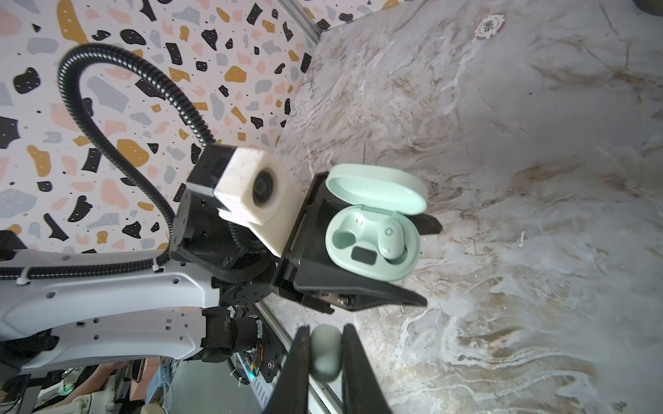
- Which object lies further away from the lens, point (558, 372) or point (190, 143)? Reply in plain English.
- Point (190, 143), I'd say.
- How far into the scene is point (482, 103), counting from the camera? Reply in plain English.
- Close to 343 mm.
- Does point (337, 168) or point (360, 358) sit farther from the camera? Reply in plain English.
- Point (337, 168) is further.
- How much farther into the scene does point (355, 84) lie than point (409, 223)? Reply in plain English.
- 408 mm more distance.
